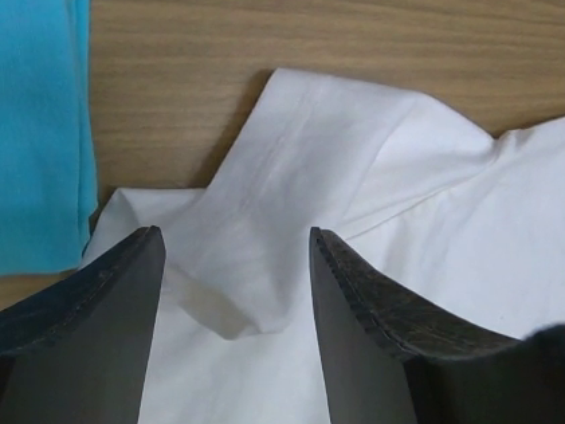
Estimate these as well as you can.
Operator: Distance from camera: which is greater, the spot at pixel (443,98) or the spot at pixel (294,30)?
A) the spot at pixel (443,98)
B) the spot at pixel (294,30)
Robot: A
Operator: The spot at pixel (511,240) closer than 10 centimetres to the lens?
A) No
B) Yes
Robot: A
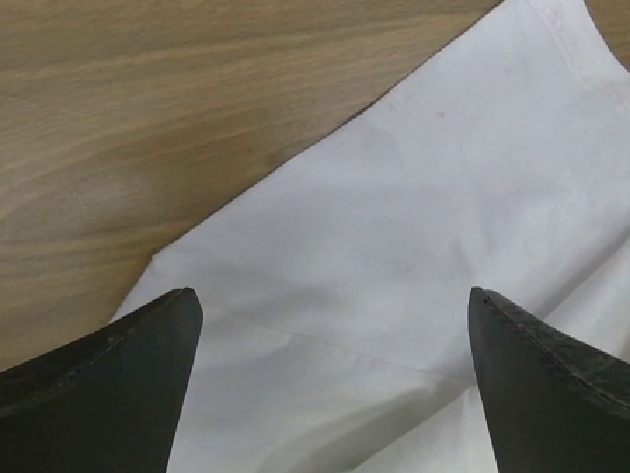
Operator: Distance from camera: which is greater, the spot at pixel (72,462) or the spot at pixel (279,250)?
A) the spot at pixel (279,250)
B) the spot at pixel (72,462)
Robot: A
Operator: The spot at pixel (392,188) closer than 40 centimetres to the lens?
A) Yes
B) No
Robot: A
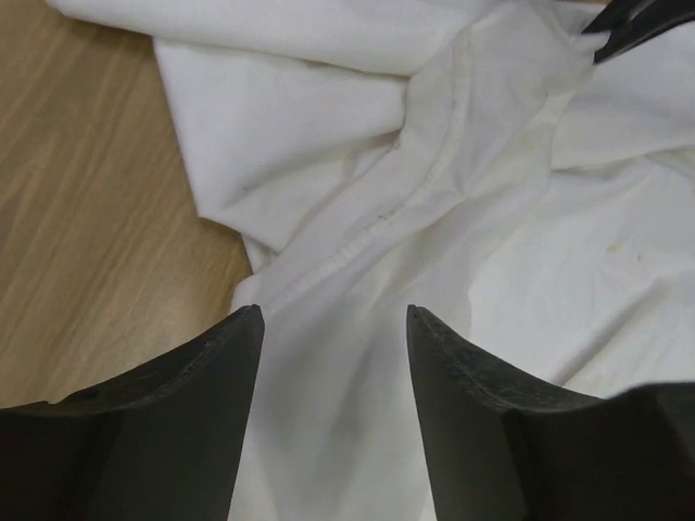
Operator: Distance from camera: which is greater, the spot at pixel (335,239) or the spot at pixel (633,68)?
A) the spot at pixel (633,68)
B) the spot at pixel (335,239)
Robot: A
Operator: The spot at pixel (192,153) closer than 36 centimetres to the lens?
A) No
B) Yes
Robot: B
